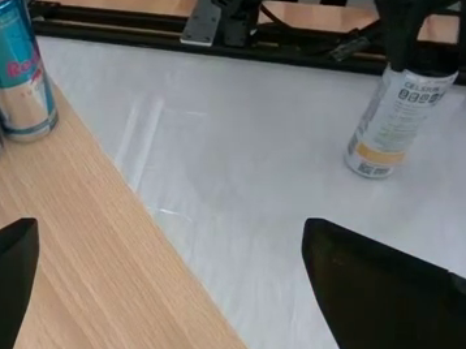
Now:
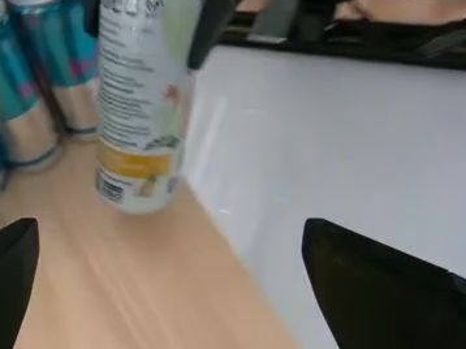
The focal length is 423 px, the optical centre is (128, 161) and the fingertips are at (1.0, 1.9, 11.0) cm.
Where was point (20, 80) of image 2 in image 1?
out of view
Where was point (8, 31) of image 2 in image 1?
out of view
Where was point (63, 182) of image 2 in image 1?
[2, 182]
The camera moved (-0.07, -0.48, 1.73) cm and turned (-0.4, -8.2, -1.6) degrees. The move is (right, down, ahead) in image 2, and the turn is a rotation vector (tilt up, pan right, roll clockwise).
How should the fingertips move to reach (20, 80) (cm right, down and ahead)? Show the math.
Match in image 1: out of view, so can't triangulate
Depth ≈ 29.0 cm
Right of the camera = (x − centre x) × depth / focal length = (20 − 128) × 29.0 / 423 = -7.4 cm
Down from the camera = (y − centre y) × depth / focal length = (80 − 161) × 29.0 / 423 = -5.6 cm
From the fingertips = (right, down, depth) − fingertips = (-7.4, -5.6, 29.0) − (1.0, 1.9, 11.0) = (-8.4, -7.5, 18.0) cm
Between the fingers? no
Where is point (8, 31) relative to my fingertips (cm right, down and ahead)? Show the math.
Match in image 1: out of view, so can't triangulate
Depth ≈ 27.0 cm
Right of the camera = (x − centre x) × depth / focal length = (8 − 128) × 27.0 / 423 = -7.7 cm
Down from the camera = (y − centre y) × depth / focal length = (31 − 161) × 27.0 / 423 = -8.3 cm
From the fingertips = (right, down, depth) − fingertips = (-7.7, -8.3, 27.0) − (1.0, 1.9, 11.0) = (-8.7, -10.2, 16.0) cm
Between the fingers? no
